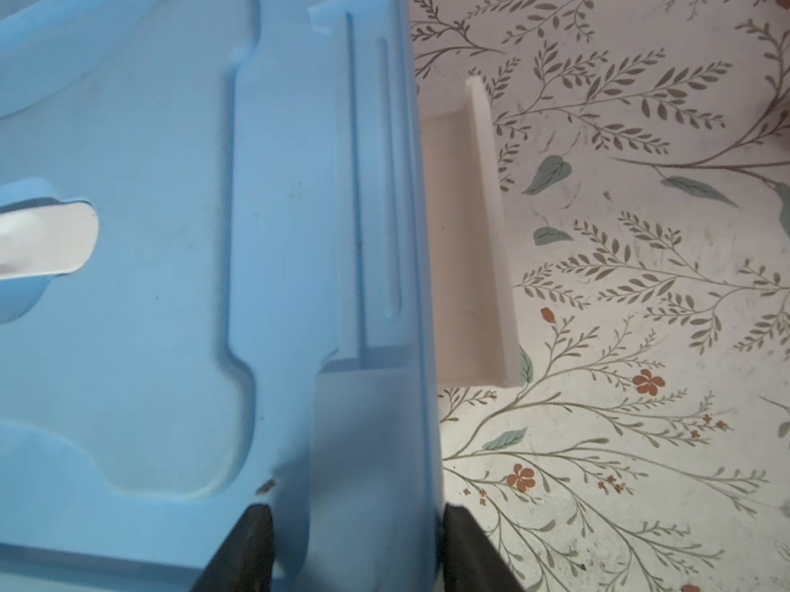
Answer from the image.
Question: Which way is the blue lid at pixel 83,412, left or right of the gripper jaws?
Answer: left

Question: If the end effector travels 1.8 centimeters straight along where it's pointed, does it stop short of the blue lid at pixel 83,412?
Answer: yep

